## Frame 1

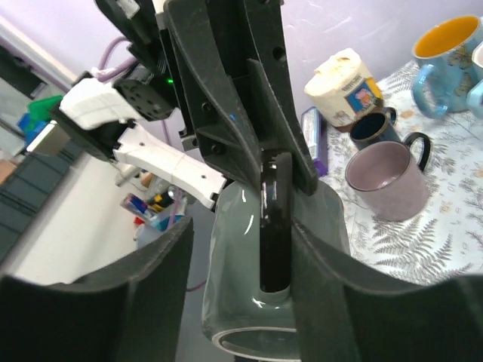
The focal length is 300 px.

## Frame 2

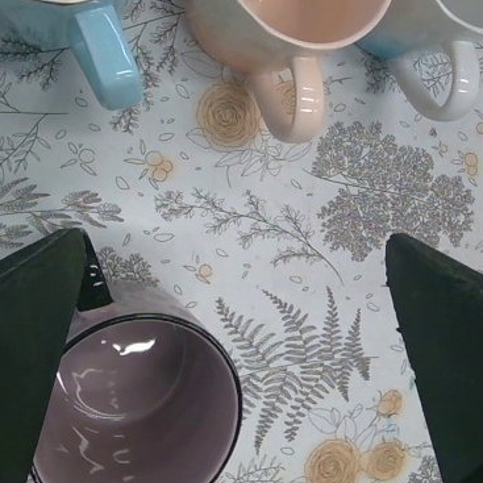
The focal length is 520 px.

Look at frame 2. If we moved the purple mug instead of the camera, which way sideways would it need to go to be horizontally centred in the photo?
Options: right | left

right

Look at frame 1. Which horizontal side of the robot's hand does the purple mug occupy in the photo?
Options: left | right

right

